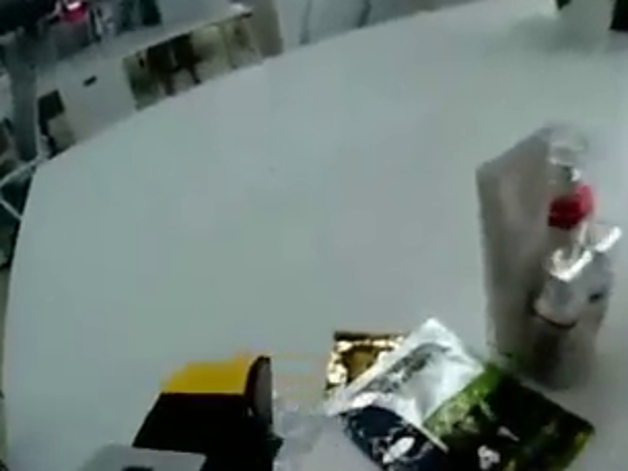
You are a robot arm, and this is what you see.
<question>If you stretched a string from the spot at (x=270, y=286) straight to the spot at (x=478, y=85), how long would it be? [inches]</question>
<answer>20.9 inches</answer>
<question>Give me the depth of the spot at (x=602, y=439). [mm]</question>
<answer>225 millimetres</answer>
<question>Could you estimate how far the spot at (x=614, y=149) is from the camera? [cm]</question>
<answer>46.0 centimetres</answer>
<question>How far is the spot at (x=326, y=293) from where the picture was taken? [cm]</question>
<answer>41.3 centimetres</answer>
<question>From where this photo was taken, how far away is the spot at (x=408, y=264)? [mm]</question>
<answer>412 millimetres</answer>
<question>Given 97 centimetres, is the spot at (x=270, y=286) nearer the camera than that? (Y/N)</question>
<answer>Y</answer>
